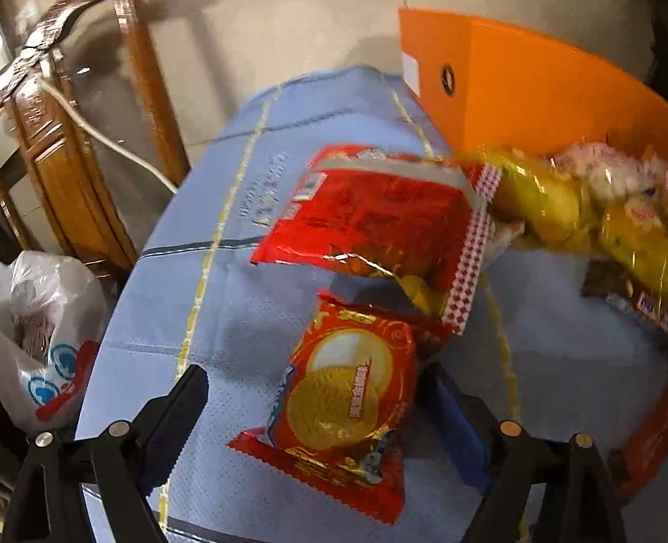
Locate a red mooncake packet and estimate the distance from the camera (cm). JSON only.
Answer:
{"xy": [346, 396], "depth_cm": 9.3}

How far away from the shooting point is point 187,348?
13.5cm

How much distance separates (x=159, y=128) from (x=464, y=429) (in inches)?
14.81

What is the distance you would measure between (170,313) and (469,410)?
155 millimetres

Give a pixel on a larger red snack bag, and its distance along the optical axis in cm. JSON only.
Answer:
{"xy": [375, 219], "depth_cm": 12.8}

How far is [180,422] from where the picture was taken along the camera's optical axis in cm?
7.8

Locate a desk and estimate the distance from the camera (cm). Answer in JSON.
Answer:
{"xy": [240, 310], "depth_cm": 14.6}

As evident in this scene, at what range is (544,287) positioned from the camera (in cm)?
13.4

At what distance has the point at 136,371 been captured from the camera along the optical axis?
12.8 cm

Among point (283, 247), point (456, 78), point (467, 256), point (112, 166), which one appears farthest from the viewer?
point (112, 166)

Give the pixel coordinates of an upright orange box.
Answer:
[533,94]

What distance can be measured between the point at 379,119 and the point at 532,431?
0.27 metres

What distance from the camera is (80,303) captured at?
12.37 inches

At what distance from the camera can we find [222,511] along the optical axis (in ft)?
0.28

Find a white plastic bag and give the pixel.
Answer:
(24, 329)

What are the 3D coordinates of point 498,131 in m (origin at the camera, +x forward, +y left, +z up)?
(0.174, -0.120, 0.103)

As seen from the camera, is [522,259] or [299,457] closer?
[299,457]

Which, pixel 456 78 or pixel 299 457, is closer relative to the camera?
pixel 299 457

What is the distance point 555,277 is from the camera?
0.447ft

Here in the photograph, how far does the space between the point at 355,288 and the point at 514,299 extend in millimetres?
84

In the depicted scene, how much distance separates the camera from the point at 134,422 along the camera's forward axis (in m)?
0.06

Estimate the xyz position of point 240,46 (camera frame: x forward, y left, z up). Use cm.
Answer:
(32.8, 12.9, 33.7)
